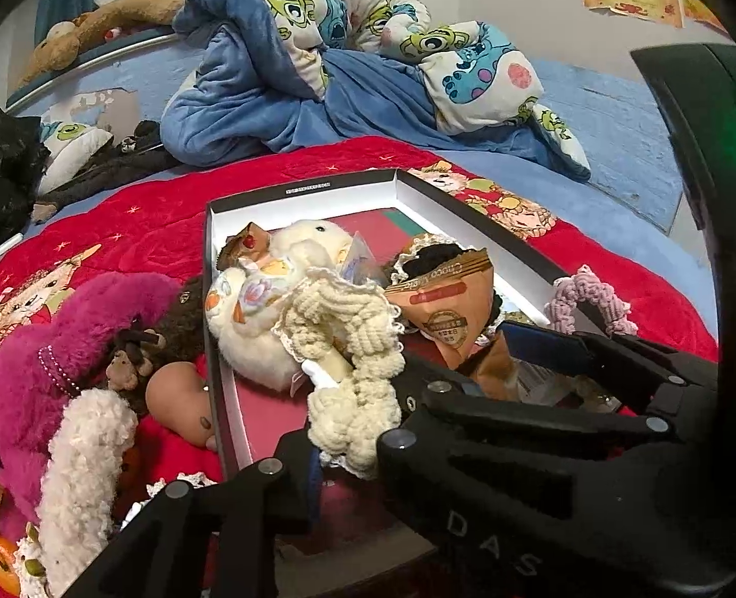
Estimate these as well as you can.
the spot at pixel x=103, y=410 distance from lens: 7.8 centimetres
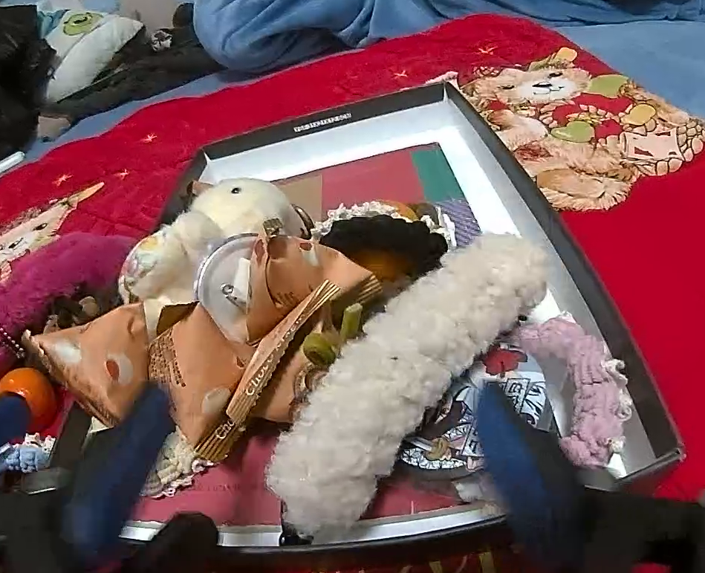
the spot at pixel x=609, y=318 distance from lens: 13.9 centimetres
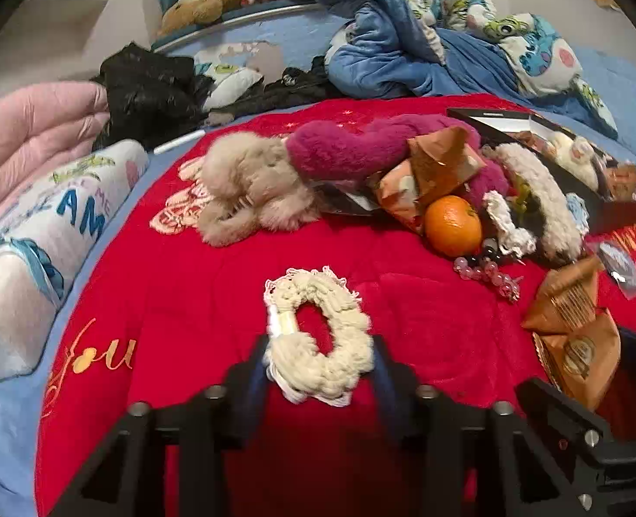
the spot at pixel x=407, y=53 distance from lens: 66.9 centimetres
